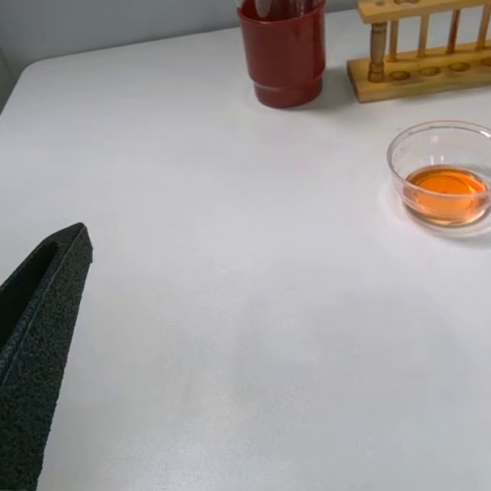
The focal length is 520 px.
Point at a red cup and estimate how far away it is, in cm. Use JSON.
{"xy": [285, 37], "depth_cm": 46.8}
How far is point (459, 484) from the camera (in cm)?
25.8
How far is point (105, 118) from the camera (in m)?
0.536
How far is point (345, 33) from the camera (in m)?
0.587
